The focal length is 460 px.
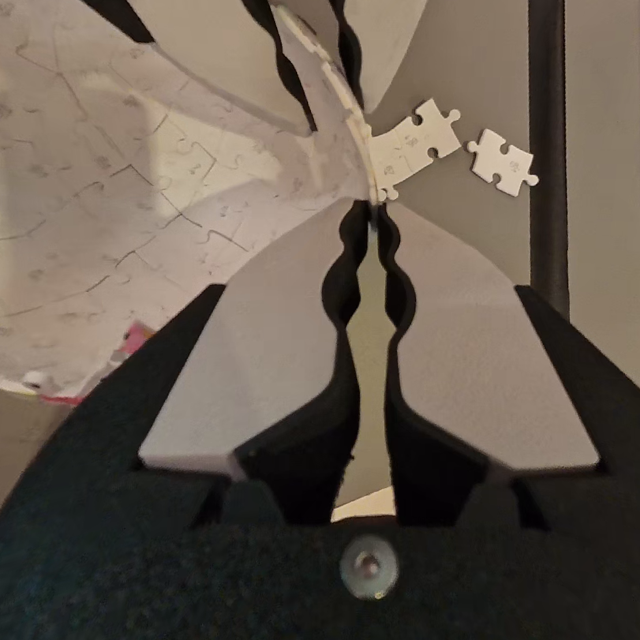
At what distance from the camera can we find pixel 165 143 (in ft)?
0.62

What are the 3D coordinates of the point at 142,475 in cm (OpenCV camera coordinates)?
(-2.3, 1.9, 6.8)

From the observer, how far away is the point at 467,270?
0.313 ft

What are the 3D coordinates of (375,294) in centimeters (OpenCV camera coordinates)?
(2.8, -1.4, 22.6)

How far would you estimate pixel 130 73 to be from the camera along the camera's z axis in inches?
6.50

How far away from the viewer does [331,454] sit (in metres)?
0.08

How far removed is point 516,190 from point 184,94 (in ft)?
0.54

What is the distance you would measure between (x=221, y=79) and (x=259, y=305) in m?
0.06

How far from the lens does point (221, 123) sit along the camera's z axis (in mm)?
184

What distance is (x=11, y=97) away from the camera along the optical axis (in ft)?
0.49

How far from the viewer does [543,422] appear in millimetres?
68

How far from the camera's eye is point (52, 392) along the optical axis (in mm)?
124

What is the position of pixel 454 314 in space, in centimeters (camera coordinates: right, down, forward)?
(2.6, -0.2, 8.6)

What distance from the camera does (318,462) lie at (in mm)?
76
